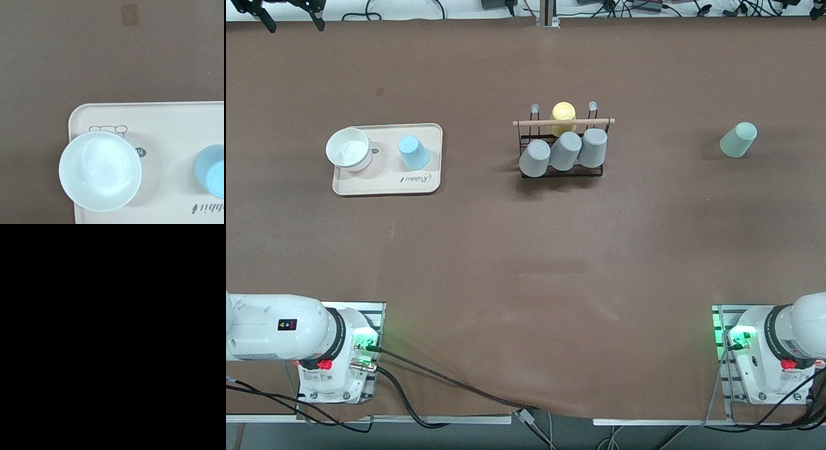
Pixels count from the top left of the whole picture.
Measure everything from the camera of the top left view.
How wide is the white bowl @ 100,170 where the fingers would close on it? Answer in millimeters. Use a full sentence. The white bowl @ 100,170 has a width of 119 mm.
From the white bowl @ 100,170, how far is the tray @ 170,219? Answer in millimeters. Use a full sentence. The estimated distance from the tray @ 170,219 to the white bowl @ 100,170 is 139 mm.
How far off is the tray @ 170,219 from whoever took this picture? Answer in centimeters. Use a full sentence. Seen from the camera, the tray @ 170,219 lies at a depth of 60.7 cm.
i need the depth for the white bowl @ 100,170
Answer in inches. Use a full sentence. The z-distance from the camera to the white bowl @ 100,170 is 22.6 in.
